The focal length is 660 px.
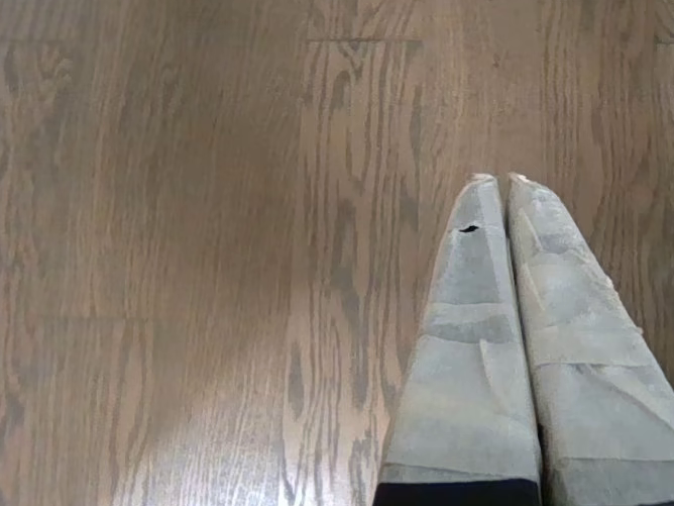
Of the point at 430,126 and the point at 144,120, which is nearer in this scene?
the point at 430,126

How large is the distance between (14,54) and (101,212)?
0.222 metres

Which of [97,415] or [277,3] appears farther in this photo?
[277,3]

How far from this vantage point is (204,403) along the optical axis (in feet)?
2.262

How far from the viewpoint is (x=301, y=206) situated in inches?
27.94

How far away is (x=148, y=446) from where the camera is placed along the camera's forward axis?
0.692 m

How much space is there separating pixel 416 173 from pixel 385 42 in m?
0.157

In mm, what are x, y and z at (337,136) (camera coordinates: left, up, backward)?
(-3, 126, -718)

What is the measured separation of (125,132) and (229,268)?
196mm

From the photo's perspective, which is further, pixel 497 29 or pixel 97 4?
pixel 97 4

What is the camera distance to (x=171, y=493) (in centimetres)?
68.0

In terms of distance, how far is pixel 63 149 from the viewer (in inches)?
30.24

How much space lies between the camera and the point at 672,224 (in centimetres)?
63.7

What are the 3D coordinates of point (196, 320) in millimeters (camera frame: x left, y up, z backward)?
(140, -69, -706)

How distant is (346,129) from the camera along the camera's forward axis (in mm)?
718

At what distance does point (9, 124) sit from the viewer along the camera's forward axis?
78.5 centimetres

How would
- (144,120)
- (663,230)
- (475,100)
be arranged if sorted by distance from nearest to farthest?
(663,230) → (475,100) → (144,120)

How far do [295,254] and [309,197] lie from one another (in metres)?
0.062

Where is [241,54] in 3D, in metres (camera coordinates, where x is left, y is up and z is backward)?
(0.104, 0.223, -0.755)

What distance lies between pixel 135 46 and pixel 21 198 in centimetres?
20.6

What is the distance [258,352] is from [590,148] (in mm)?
407

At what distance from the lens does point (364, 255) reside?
68.8cm

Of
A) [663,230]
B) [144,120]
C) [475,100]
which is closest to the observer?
[663,230]
